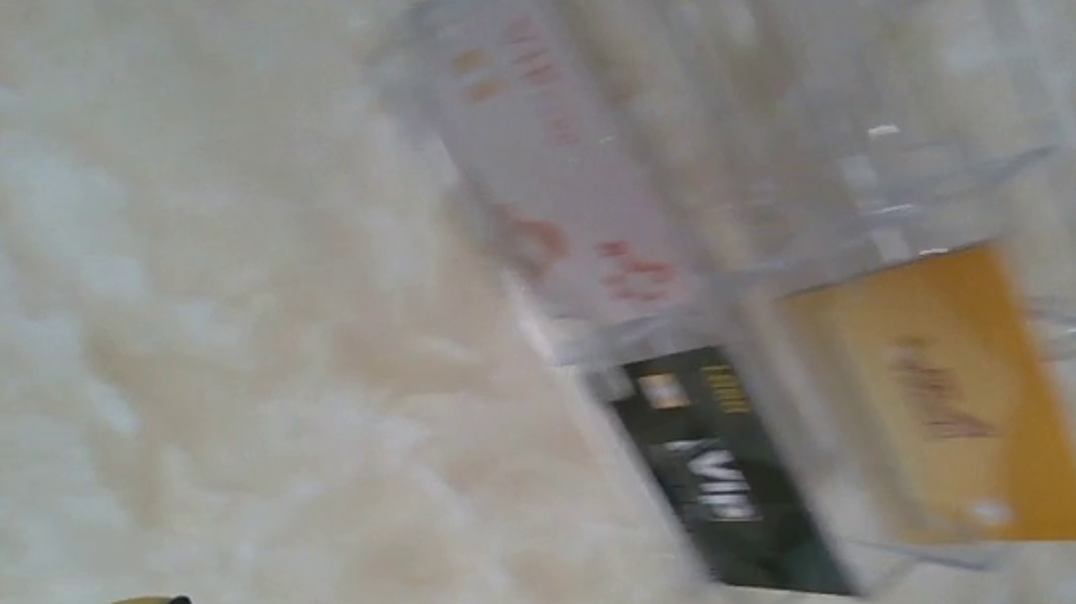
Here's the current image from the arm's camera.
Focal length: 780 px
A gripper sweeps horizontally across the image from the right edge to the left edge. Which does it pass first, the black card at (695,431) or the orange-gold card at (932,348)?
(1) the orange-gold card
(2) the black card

1

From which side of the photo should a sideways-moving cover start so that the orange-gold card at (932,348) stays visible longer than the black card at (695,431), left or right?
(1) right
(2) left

2

